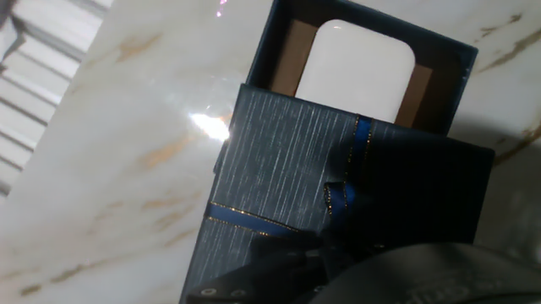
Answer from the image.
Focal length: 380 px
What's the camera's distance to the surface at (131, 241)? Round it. around 0.34 m
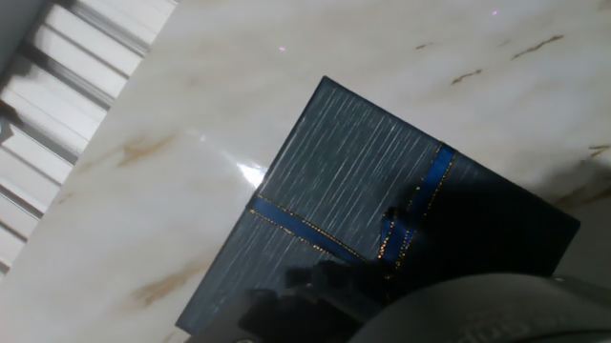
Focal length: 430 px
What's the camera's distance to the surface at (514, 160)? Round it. around 0.29 m
